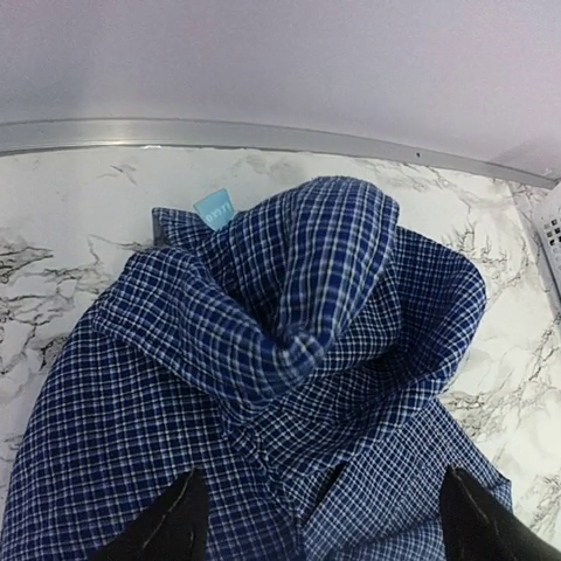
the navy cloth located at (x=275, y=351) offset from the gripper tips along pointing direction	0.042m
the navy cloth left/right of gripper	left
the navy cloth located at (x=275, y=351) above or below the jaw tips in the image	above
